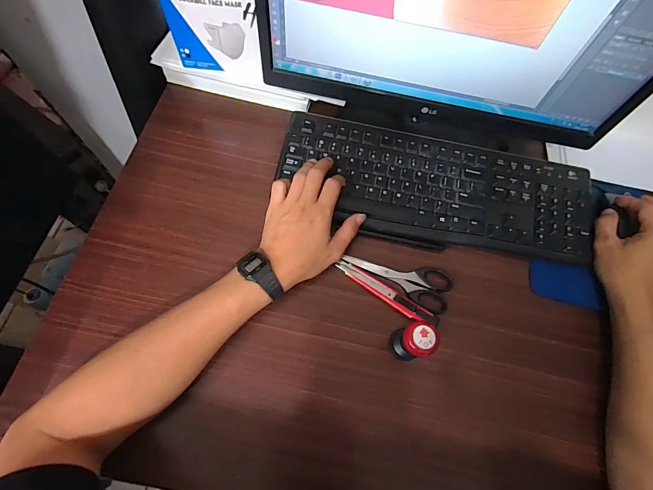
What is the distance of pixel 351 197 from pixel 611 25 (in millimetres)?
304

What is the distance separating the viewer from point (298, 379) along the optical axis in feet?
1.256

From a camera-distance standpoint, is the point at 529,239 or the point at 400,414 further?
the point at 529,239

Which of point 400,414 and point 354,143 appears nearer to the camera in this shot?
point 400,414

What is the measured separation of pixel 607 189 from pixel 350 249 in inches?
16.76

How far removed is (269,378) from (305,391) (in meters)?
0.044

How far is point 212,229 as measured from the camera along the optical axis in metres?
0.439

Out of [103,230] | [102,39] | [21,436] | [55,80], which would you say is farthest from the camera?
[55,80]

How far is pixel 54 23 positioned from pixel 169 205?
0.344m

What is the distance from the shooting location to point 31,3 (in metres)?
0.490

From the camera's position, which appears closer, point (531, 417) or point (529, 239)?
point (531, 417)

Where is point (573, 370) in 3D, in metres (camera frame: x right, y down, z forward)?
(0.295, 0.150, 0.388)

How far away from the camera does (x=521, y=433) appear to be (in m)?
0.382

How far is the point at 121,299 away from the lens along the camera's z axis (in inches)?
15.60

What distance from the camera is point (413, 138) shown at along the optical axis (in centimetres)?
47.7

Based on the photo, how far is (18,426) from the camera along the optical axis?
0.940 feet

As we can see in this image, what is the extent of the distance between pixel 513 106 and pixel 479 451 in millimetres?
413

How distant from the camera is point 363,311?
0.409 meters

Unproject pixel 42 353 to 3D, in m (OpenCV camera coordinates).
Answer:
(-0.318, 0.122, 0.371)

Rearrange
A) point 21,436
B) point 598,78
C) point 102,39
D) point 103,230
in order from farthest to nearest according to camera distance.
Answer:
point 102,39 → point 103,230 → point 598,78 → point 21,436

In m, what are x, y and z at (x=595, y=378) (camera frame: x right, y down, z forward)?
(0.322, 0.160, 0.388)

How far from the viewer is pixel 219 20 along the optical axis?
41.3 centimetres

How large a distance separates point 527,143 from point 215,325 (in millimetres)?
526
